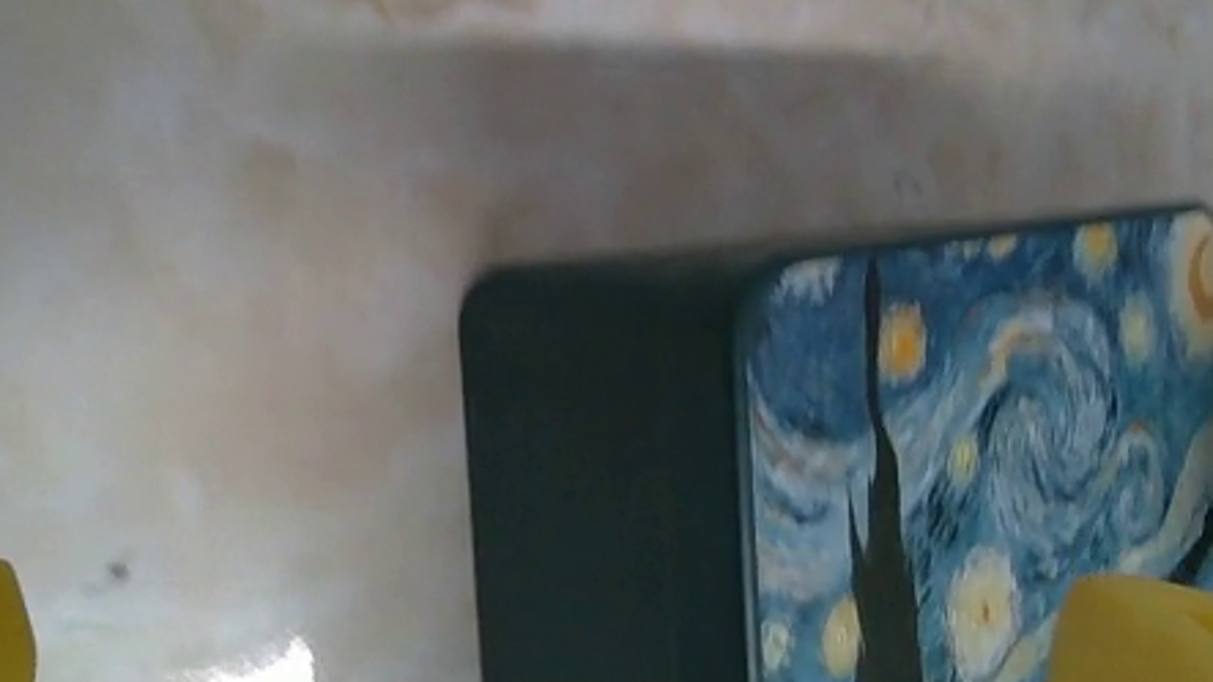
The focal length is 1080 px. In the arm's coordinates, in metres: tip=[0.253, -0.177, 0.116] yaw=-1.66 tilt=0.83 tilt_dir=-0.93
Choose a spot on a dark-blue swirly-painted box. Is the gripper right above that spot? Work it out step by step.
Dark-blue swirly-painted box: at (798, 494)
Where the gripper would land: (134, 468)
Error right in the picture ~ 0.071 m
Error up in the picture ~ -0.001 m
Picture right, in the arm's axes = (cos(yaw), sin(yaw)) = (cos(-1.66), sin(-1.66)) = (-0.089, -0.996)
Picture up, in the arm's axes = (-sin(yaw), cos(yaw)) = (0.996, -0.089)
Move = error right * picture right + error up * picture up = 0.071 * (-0.089, -0.996) + (-0.001) * (0.996, -0.089) = (-0.007, -0.071) m
Target = tip + move = (0.253, -0.177) + (-0.007, -0.071) = (0.246, -0.248) m
Length of the move = sqrt((-0.007)**2 + (-0.071)**2) = 0.071 m
Lined up (within 0.02 m)? 0.071 >= 0.02, so no
